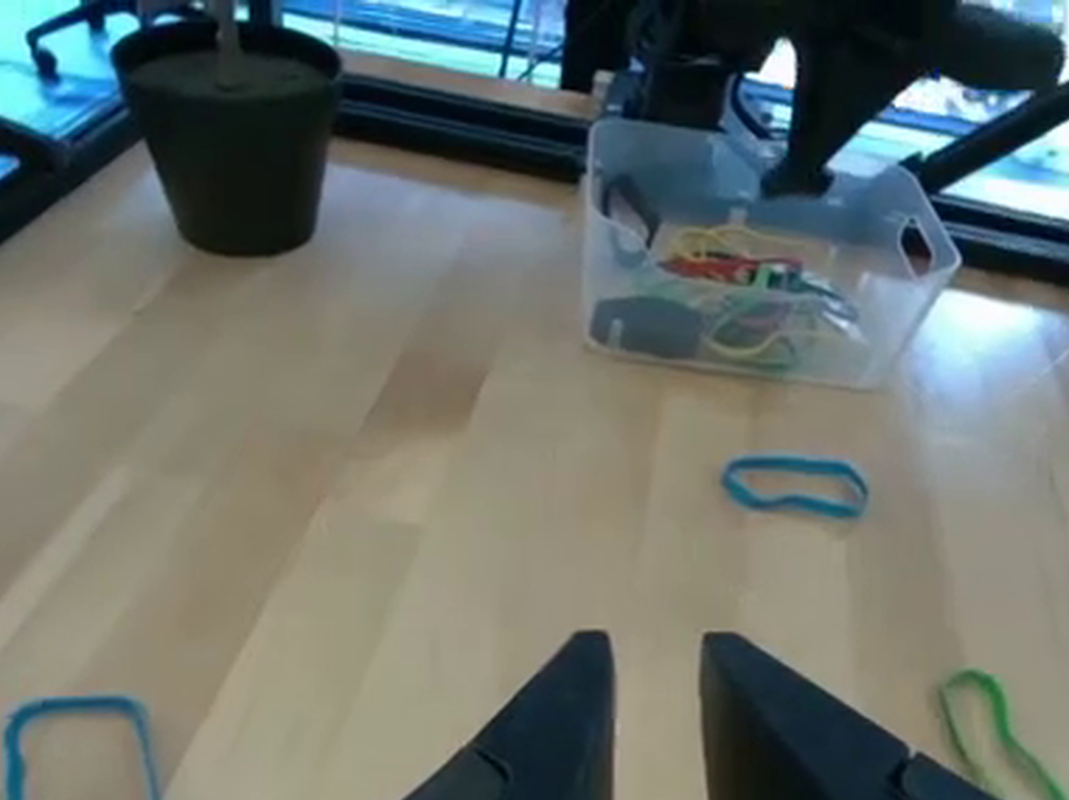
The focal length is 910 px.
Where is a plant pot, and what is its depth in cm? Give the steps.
Pixel: (239, 136)
Opposite edges: (141, 132), (325, 146)
Apparent size = sqrt((325 - 141)**2 + (146 - 132)**2) = 185 px
True size ~ 9.6 cm
Distance = focal length * true size / apparent size = 910 * 9.6 / 185 = 47.2 cm
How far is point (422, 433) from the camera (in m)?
0.444
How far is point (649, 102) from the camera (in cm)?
60.4
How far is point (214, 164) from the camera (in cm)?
48.4
